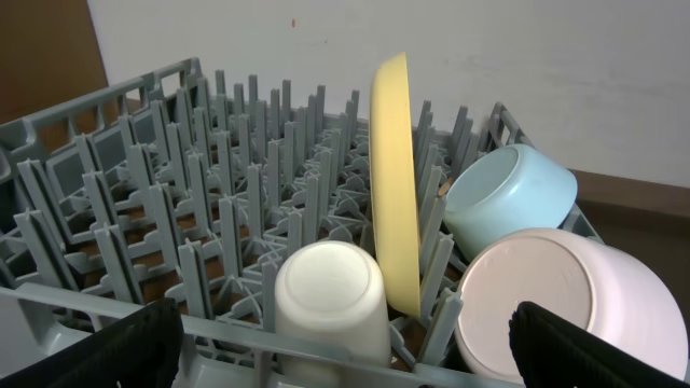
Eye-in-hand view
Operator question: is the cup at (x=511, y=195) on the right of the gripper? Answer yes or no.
yes
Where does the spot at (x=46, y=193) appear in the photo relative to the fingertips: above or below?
Above.
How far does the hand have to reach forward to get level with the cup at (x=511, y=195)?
Approx. 0.171 metres.
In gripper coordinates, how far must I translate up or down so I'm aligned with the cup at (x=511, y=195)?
0.048 metres down.
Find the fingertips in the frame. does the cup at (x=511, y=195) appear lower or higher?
Higher.
